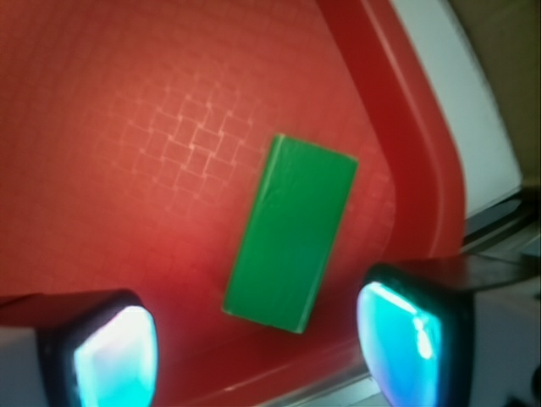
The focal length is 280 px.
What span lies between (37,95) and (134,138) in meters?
0.046

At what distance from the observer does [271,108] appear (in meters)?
0.111

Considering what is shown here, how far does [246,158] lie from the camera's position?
110 millimetres

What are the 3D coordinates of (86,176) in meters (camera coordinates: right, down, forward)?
(-0.068, -0.012, 0.108)

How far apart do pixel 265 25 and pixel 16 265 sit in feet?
0.467

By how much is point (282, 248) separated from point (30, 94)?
4.72 inches

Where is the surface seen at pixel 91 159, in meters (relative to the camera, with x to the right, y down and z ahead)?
(-0.066, -0.019, 0.108)

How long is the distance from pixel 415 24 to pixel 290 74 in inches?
2.35

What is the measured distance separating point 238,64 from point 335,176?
2.33 inches

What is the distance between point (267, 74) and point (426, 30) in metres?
0.072

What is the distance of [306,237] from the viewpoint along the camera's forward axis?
0.328 feet

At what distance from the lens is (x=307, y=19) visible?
0.110m

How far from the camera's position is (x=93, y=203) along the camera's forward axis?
109 millimetres

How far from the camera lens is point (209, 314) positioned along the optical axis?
11.1 cm

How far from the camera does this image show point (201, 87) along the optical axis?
0.359 feet

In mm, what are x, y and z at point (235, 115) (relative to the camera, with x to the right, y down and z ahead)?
(-9, -36, 110)

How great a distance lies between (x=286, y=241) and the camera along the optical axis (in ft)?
0.328

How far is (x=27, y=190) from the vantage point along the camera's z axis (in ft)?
0.351
